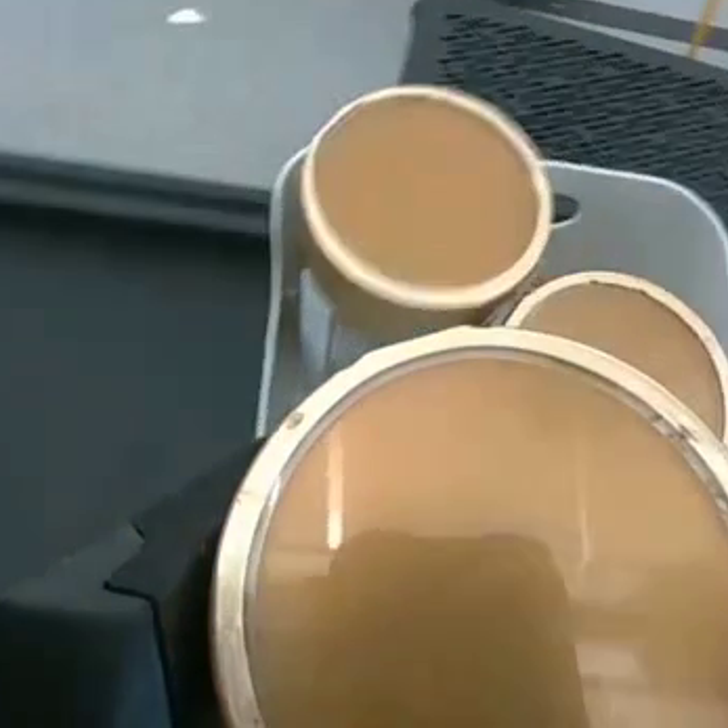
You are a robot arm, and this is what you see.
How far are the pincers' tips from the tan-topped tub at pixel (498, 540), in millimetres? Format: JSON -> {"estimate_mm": 31}
